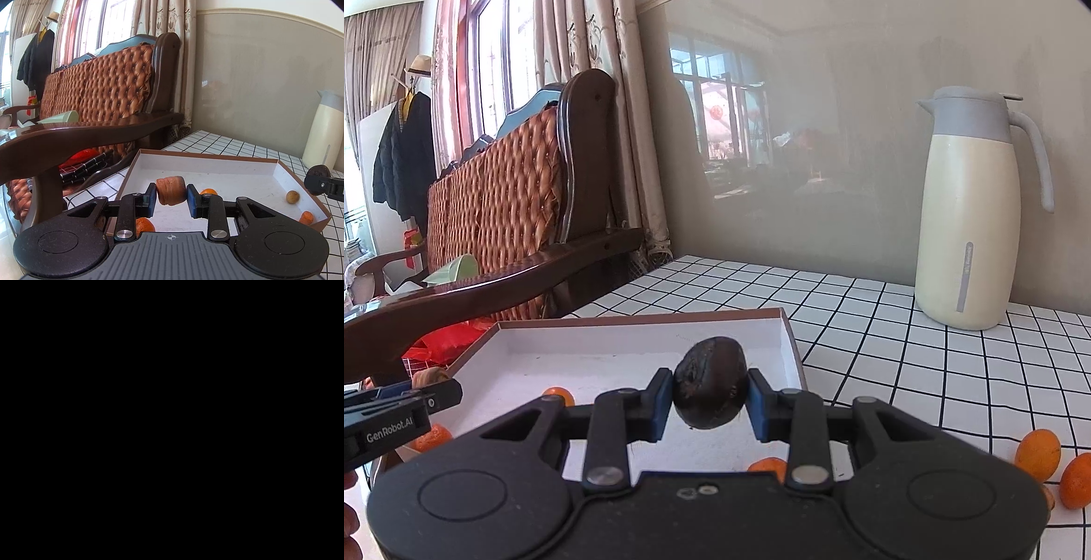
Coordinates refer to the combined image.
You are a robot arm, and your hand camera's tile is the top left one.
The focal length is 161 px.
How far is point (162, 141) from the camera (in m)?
0.617
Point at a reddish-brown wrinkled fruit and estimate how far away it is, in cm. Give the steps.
Pixel: (170, 190)
Endpoints: (169, 176), (174, 205)
Span in pixels = √((174 − 169)² + (205 − 176)²) = 29 px
Physical span ≈ 2.6 cm
Distance = focal length × physical span / span in pixels = 161 × 2.6 / 29 = 14.4 cm
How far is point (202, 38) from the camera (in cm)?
56.3
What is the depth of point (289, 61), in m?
0.409
